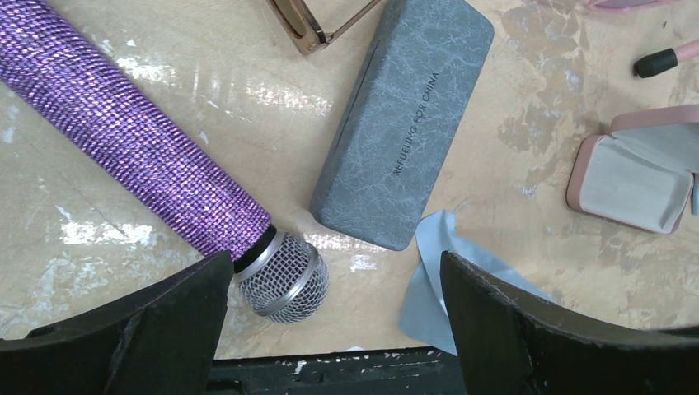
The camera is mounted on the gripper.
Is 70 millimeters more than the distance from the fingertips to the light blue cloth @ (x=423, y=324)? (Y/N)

N

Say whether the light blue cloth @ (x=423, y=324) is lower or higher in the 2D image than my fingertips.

lower

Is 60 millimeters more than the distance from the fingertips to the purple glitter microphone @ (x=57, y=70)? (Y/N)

N

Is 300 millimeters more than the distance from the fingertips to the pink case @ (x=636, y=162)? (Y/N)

N

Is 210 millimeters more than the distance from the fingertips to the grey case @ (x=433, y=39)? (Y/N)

Y

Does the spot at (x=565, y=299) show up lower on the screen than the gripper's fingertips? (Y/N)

Y

